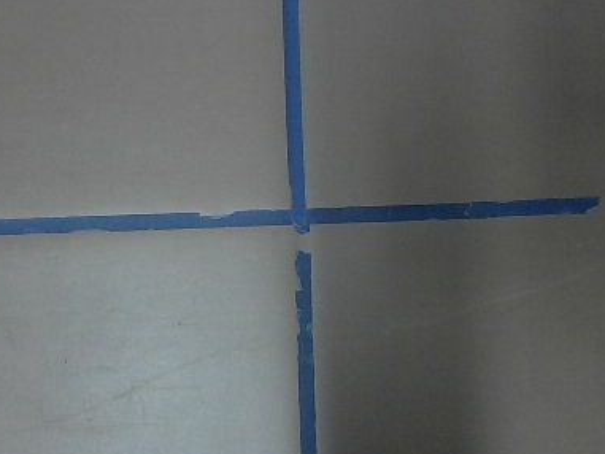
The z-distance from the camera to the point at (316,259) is 465 mm.
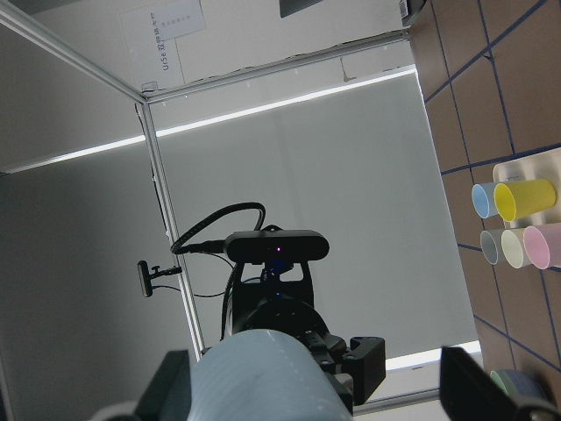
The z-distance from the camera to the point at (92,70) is 1030 mm.
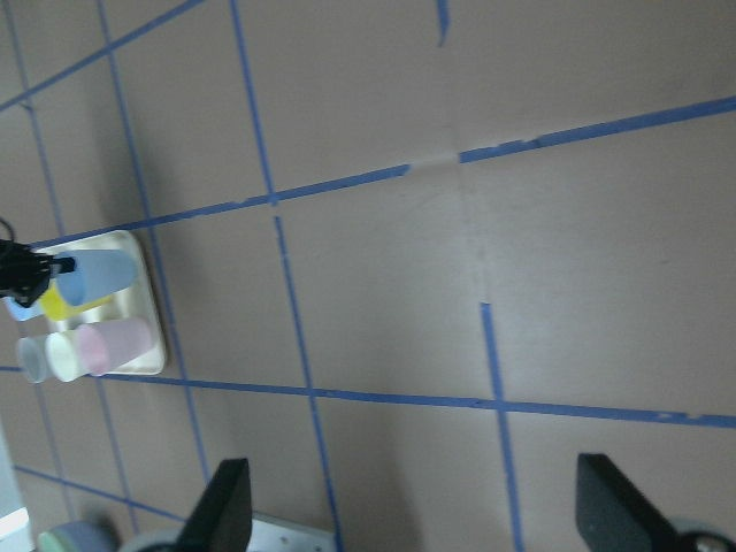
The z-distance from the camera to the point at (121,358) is 755 mm.
